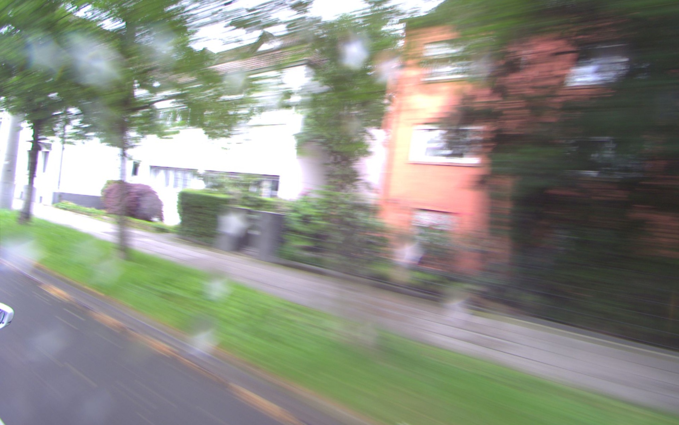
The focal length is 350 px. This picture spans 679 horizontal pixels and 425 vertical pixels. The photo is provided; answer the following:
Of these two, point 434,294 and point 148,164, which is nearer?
point 434,294

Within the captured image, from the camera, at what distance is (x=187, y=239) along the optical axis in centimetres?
1224

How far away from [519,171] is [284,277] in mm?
5317

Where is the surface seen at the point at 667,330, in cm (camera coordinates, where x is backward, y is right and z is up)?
(-530, 495, -158)

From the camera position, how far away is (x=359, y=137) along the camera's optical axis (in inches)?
218

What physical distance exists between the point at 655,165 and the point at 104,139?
11456mm

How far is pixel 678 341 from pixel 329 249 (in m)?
6.84

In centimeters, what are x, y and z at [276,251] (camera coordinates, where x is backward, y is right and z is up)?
(-954, -176, -76)

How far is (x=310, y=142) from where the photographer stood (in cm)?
1714

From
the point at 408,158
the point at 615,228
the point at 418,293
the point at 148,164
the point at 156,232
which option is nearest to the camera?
the point at 615,228

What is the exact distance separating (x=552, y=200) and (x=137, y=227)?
14931 millimetres

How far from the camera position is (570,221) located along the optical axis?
234 inches

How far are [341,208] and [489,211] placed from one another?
5.88 metres

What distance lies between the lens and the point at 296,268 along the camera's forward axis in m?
9.07

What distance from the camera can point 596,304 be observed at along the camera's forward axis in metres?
5.74

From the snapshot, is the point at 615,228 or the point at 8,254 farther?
the point at 8,254

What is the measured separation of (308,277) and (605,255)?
5.79 m

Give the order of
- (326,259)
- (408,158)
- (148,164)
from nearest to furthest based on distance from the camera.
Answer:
1. (326,259)
2. (408,158)
3. (148,164)

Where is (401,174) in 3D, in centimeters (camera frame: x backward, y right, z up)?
(-1283, 224, 166)

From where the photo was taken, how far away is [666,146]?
3.52 meters

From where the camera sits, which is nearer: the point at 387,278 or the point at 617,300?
the point at 617,300

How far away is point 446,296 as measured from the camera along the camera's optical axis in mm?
7965

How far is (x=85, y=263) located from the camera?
5.97 meters
